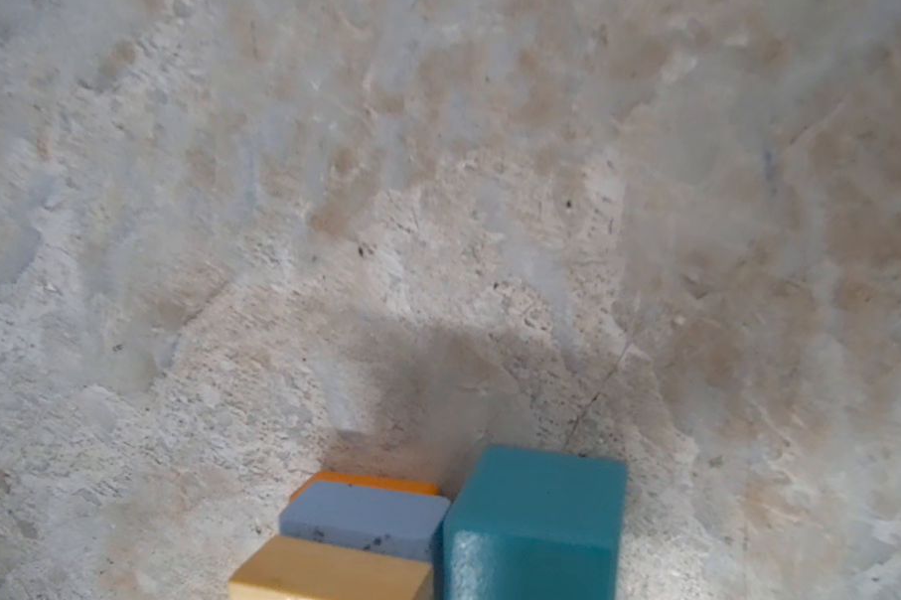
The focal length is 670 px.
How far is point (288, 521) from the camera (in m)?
0.119
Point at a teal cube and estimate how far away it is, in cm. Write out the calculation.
Position in the image: (531, 529)
Opposite edges: (442, 552), (616, 569)
Size in the image = √((616 − 442)² + (569 − 552)²) = 175 px
Real size ≈ 2.9 cm
Depth = focal length × real size ÷ size in the image = 670 × 2.9 ÷ 175 = 11.1 cm
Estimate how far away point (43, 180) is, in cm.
14.2
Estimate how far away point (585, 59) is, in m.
0.114
